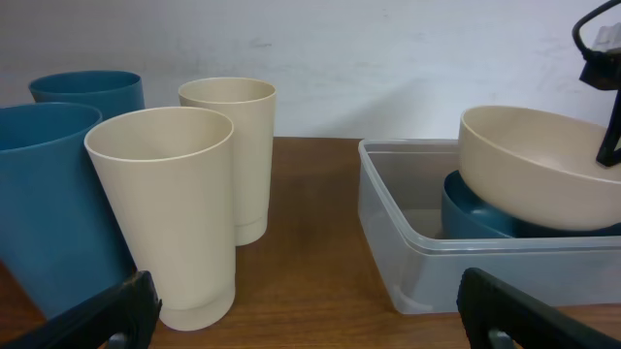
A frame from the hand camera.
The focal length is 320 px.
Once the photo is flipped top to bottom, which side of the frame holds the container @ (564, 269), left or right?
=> Right
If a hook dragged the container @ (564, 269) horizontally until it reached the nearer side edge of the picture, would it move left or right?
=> Right
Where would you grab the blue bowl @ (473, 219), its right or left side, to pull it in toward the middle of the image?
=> Left
